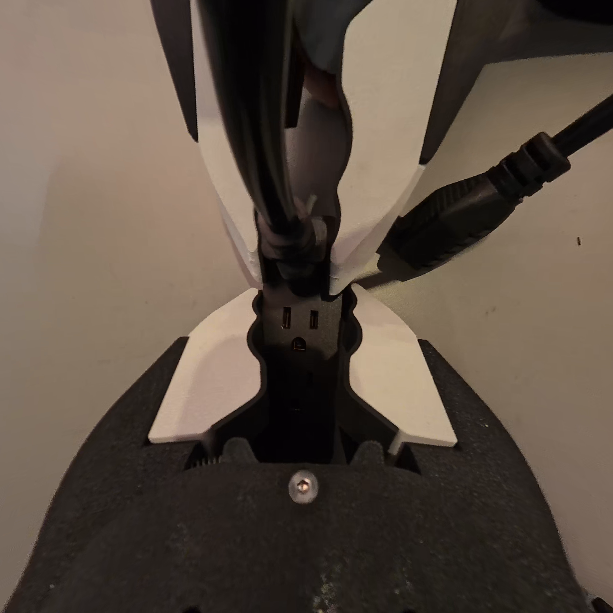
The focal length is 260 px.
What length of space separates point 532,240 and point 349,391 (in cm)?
14.3

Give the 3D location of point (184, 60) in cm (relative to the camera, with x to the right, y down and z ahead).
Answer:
(-3.7, -7.5, 7.8)

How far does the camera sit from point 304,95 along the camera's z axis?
0.157 metres

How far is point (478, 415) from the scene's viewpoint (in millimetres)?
67

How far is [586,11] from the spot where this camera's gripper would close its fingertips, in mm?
225

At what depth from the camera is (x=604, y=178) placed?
0.460ft

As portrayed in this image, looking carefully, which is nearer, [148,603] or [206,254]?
[148,603]

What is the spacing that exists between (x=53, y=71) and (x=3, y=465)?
25.2cm

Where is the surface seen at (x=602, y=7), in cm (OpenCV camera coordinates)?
(16.5, -16.6, 14.3)

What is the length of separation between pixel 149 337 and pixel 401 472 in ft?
0.496

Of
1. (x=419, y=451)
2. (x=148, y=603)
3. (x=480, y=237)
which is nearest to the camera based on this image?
(x=148, y=603)

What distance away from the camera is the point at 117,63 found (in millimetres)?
169

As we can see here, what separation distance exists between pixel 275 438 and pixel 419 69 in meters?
0.140

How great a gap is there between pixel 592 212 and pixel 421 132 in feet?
0.452

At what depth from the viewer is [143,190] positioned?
160 millimetres

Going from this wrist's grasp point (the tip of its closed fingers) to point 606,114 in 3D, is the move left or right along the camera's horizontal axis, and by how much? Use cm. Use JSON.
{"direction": "right", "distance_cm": 9.2}

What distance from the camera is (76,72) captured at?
17.1 centimetres

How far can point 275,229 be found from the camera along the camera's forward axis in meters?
0.071

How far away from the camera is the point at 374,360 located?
8.3 centimetres

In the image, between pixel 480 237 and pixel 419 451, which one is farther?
pixel 480 237

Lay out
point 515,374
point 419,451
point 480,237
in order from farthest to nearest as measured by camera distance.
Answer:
point 515,374 → point 480,237 → point 419,451

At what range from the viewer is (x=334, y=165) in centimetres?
15.3

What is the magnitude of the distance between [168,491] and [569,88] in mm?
255

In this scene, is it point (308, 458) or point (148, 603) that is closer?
point (148, 603)

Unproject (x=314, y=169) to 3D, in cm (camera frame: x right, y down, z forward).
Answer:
(0.5, -8.2, 15.4)

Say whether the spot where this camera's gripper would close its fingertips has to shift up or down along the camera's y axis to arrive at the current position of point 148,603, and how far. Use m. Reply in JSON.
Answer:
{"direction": "down", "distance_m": 0.051}

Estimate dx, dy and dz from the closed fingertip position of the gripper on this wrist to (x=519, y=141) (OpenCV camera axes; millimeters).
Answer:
(122, -85, 2)
